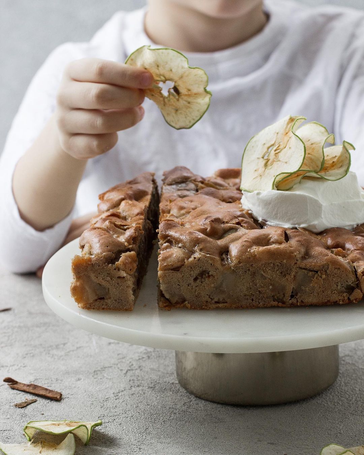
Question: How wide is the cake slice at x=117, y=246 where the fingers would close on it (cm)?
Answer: 4.6 centimetres

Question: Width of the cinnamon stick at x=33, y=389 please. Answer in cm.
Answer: 0.6 centimetres

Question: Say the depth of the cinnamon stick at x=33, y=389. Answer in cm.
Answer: 53.0 centimetres

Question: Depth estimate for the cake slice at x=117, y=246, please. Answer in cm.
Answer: 50.0 centimetres

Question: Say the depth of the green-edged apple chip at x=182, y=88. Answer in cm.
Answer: 57.1 centimetres

